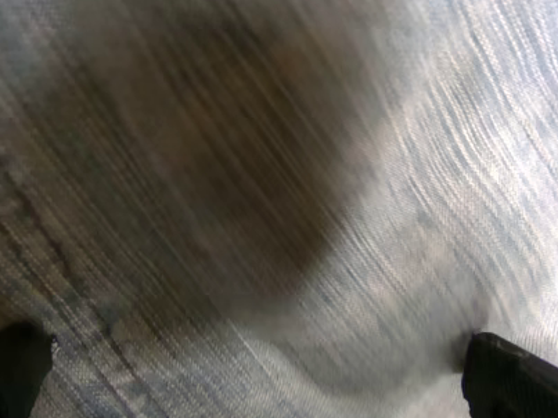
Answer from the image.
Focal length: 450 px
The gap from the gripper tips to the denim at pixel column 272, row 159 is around 4.1 centimeters.
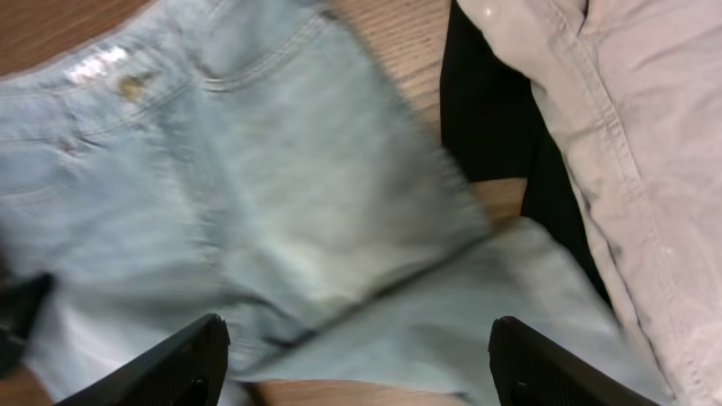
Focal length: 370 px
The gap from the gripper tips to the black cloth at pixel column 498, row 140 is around 19.3 centimeters.
